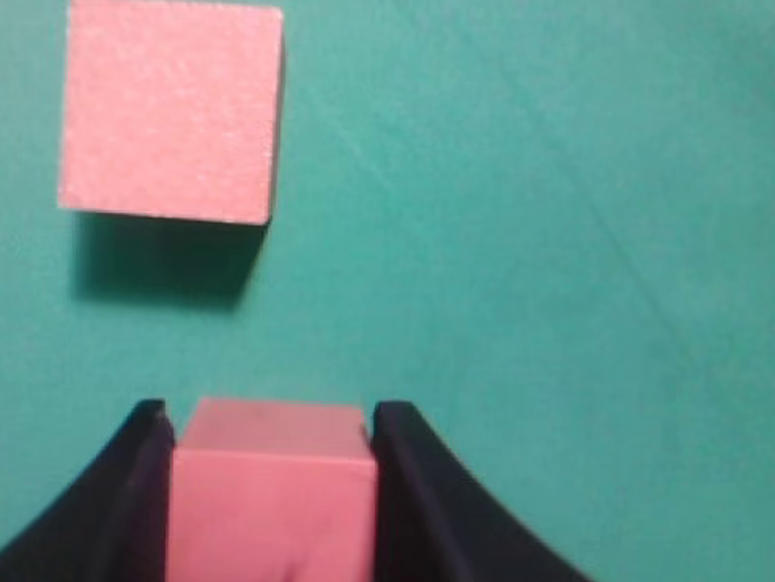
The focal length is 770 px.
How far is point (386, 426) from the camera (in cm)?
10.7
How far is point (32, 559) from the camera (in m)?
0.076
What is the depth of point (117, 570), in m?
0.083
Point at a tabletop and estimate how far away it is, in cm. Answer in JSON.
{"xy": [525, 196], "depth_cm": 14.1}
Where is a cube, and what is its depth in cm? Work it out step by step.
Location: (270, 527)
Opposite edges: (169, 516), (375, 526)
Span in pixels = sqrt((375 - 169)^2 + (526 - 516)^2) = 206 px
Real span ≈ 2.7 cm
Depth = focal length * real span / span in pixels = 770 * 2.7 / 206 = 10.1 cm
